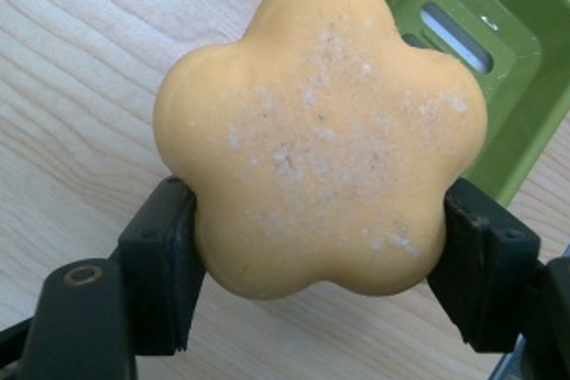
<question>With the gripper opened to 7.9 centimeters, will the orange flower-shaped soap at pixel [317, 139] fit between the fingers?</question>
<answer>yep</answer>
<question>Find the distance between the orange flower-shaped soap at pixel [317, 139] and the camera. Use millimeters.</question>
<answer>Depth: 70 millimeters.</answer>
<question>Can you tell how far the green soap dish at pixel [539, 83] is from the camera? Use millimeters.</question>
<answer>The camera is 170 millimeters from the green soap dish at pixel [539, 83].</answer>
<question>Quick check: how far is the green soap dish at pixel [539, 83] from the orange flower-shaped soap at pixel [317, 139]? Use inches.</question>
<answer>About 5.8 inches.</answer>
